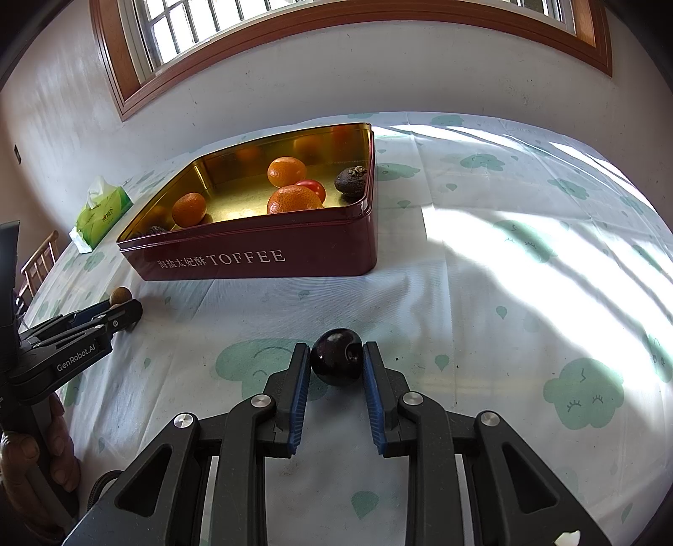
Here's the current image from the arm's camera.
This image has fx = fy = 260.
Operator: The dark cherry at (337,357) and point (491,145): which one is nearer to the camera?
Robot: dark cherry at (337,357)
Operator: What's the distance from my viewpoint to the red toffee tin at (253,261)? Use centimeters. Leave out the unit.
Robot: 16.5
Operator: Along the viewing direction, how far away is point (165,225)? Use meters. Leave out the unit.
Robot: 0.249
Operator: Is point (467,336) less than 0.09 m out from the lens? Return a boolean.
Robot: False
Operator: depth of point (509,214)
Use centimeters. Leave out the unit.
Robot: 17.8
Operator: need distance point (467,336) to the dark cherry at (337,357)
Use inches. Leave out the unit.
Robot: 2.8
